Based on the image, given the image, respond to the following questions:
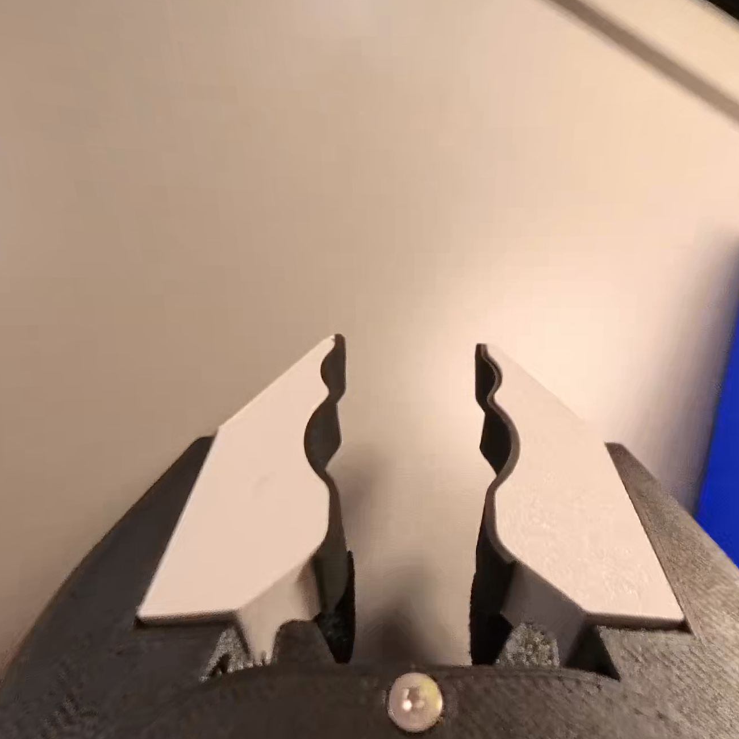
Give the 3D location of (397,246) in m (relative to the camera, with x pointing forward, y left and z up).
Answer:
(0.223, -0.015, 0.059)

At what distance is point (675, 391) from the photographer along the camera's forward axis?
0.21 metres

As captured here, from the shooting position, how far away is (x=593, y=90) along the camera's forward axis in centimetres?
32.6

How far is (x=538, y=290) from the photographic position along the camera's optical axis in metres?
0.23

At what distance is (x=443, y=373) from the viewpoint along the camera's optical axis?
0.639ft

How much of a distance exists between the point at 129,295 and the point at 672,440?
9.49 inches

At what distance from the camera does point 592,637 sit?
5.8 cm

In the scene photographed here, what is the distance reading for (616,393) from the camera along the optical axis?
0.21 metres

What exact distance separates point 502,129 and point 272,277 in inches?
7.24

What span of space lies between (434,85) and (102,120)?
0.604 feet

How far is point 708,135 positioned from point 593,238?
0.607 ft

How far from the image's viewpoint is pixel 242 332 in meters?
0.19

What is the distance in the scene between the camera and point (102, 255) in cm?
19.2

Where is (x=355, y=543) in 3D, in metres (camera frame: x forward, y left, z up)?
(0.157, 0.004, -0.060)

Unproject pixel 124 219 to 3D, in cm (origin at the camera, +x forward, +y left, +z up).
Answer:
(20.1, 9.8, 6.1)

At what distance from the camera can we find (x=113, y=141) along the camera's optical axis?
21.9 cm
